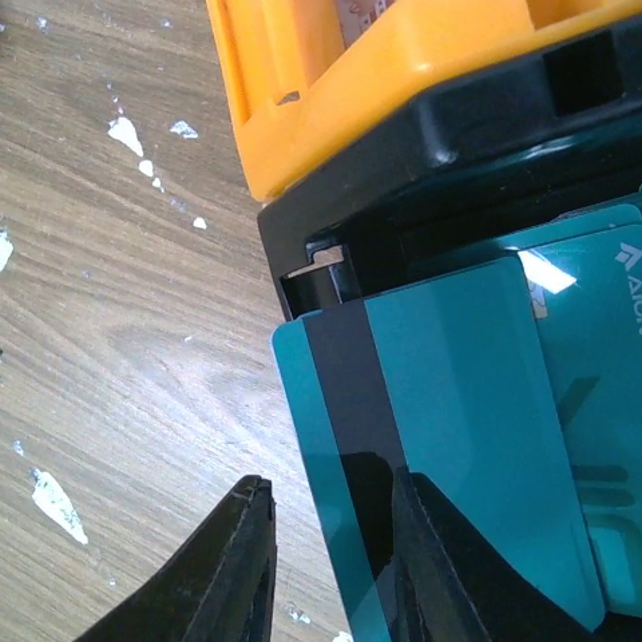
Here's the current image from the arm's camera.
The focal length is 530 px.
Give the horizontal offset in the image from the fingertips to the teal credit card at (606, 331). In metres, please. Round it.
0.05 meters right
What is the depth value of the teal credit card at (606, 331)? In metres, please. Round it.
0.10 meters
